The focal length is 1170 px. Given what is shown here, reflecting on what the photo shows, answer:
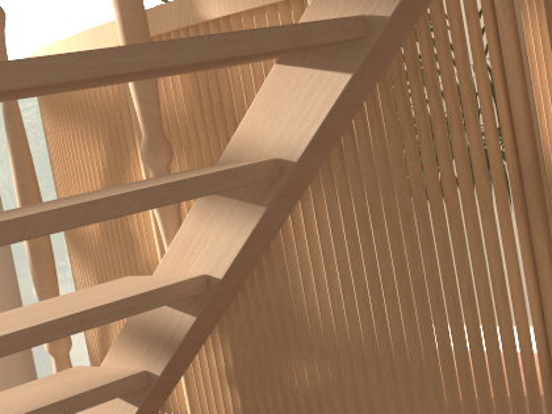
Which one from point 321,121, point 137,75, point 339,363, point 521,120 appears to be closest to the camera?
point 137,75

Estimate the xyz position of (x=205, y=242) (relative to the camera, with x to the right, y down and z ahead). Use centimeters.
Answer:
(-11, 6, 186)

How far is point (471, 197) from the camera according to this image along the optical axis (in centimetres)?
182

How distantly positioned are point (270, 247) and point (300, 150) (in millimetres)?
376

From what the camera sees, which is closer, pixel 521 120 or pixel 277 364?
pixel 521 120

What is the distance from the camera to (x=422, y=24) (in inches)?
70.8

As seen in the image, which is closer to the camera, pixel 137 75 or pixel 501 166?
pixel 137 75

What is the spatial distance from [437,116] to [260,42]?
1.60 ft

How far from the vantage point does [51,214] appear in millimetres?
1430

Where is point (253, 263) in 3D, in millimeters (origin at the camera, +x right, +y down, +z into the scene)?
(-38, 91, 1871)

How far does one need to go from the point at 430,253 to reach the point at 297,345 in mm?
308

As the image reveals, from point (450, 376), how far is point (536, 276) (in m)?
0.21

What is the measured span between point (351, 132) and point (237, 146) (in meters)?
0.21

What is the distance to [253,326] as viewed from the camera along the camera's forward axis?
6.81 feet

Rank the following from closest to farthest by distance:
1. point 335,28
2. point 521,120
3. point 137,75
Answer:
point 137,75 < point 335,28 < point 521,120

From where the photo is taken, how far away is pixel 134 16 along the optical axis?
1.91m

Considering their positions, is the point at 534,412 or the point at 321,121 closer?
the point at 321,121

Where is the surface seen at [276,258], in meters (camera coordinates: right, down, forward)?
(0.00, 0.09, 2.00)

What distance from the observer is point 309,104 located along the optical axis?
164cm

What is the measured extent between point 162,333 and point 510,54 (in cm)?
73

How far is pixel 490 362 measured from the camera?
1.84m

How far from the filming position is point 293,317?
2.01 metres

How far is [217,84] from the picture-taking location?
6.63ft
